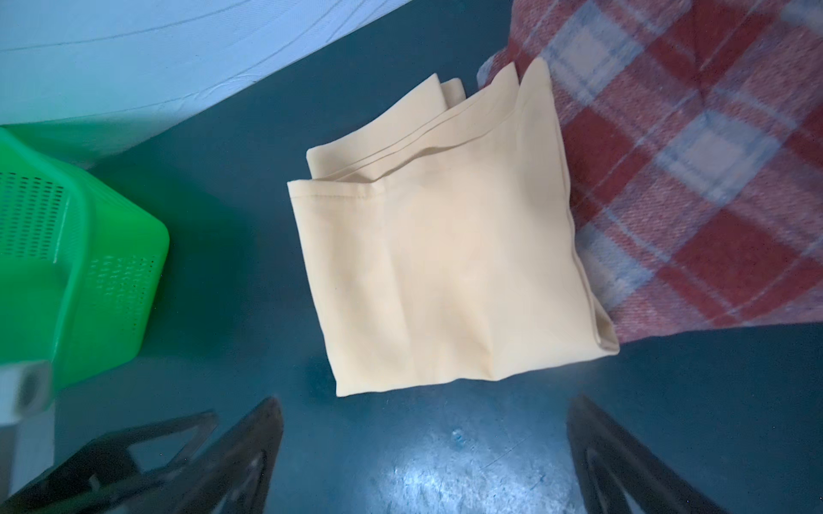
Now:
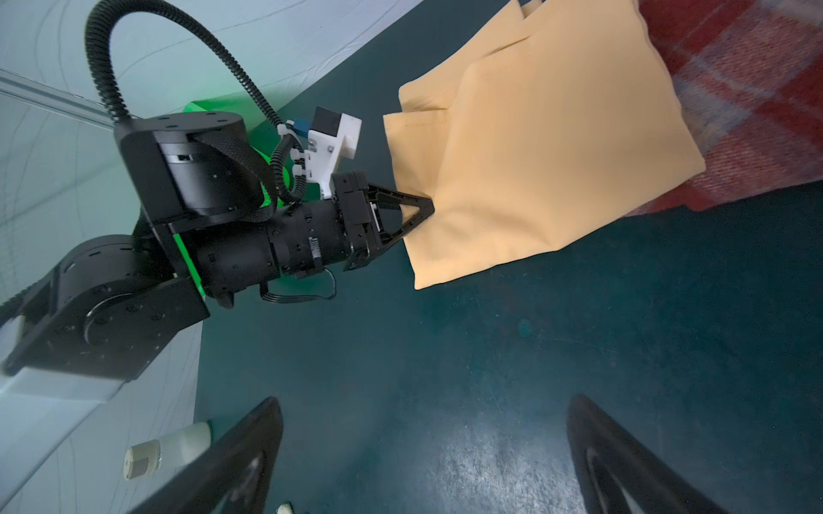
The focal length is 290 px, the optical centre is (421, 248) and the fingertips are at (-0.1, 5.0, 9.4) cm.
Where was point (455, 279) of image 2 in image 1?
[387, 390]
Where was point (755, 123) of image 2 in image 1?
[656, 286]
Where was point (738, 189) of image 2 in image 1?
[642, 339]
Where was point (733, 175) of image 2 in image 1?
[640, 328]
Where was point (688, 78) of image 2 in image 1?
[600, 228]
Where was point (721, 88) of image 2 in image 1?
[627, 242]
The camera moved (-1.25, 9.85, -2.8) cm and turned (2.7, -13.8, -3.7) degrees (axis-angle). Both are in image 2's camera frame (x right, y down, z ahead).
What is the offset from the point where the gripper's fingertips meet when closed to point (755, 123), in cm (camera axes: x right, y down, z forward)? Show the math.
Match in image 1: (656, 286)
Lens distortion: small
Corrected for the turn = (656, 286) rotated by (-2.7, 13.8, 3.7) degrees = (802, 335)
Shift in y = 335 - 123 = 212 px
Pixels from centre = 335 - 248 = 87 px
Depth = (focal length · move down - pixels from centre · move ahead) / shift = (290 · 9.85 - 87 · (-2.8)) / 212 = (2856.5 - (-243.6)) / 212 = 3100.1 / 212 = 14.6 cm
Right of the camera ≈ 16.9 cm
Down from the camera ≈ -6.0 cm
From the fingertips = (right, down, depth) - fingertips = (16.9, -6.0, 14.6) - (-0.1, 5.0, 9.4) = (17.0, -11.0, 5.2) cm
If I closed now, would that point be between the fingertips? no
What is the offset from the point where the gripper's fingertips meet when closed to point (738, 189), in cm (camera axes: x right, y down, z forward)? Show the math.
Match in image 1: (642, 339)
Lens distortion: small
Corrected for the turn = (642, 339) rotated by (-2.7, 13.8, 3.7) degrees = (778, 402)
Shift in y = 402 - 189 = 213 px
Pixels from centre = 402 - 248 = 154 px
Depth = (focal length · move down - pixels from centre · move ahead) / shift = (290 · 9.85 - 154 · (-2.8)) / 213 = (2856.5 - (-431.2)) / 213 = 3287.7 / 213 = 15.4 cm
Right of the camera = (x - centre x) · depth / focal length = (738 - 421) · 15.4 / 290 = 16.8 cm
Down from the camera = (y - centre y) · depth / focal length = (189 - 248) · 15.4 / 290 = -3.1 cm
From the fingertips = (right, down, depth) - fingertips = (16.8, -3.1, 15.4) - (-0.1, 5.0, 9.4) = (16.9, -8.1, 6.0) cm
If I closed now, would that point be between the fingertips? no
